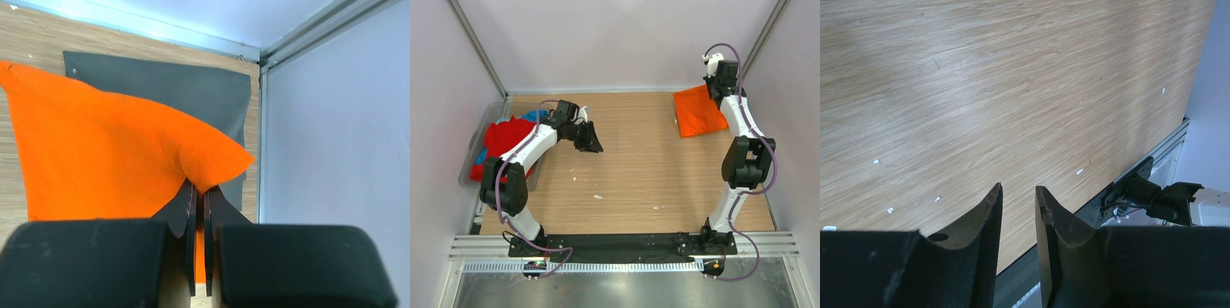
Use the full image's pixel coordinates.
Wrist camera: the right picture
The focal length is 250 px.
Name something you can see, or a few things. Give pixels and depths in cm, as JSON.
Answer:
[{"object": "wooden desk", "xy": [1012, 84], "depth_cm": 27.4}]

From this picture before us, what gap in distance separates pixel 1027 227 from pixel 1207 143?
2.049 feet

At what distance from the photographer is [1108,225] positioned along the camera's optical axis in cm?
61.5

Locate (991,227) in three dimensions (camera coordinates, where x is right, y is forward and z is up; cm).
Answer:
(-1.2, 8.7, -2.5)

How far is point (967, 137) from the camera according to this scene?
264 mm

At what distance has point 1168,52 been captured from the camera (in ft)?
1.573

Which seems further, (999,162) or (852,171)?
(999,162)

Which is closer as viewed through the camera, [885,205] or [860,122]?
[860,122]

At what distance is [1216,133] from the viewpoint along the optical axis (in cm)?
68.3

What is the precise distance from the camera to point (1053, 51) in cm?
29.3

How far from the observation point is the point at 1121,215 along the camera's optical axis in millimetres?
623

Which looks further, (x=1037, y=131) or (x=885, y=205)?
(x=1037, y=131)

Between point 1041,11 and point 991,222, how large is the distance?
0.810ft

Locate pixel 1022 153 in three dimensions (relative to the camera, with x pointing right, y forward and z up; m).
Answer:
(-0.005, 0.326, 0.003)

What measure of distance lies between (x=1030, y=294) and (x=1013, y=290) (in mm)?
72

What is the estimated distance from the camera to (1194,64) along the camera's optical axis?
1.930 ft

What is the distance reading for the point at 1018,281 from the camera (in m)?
0.440

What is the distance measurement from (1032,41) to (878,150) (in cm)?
18.7
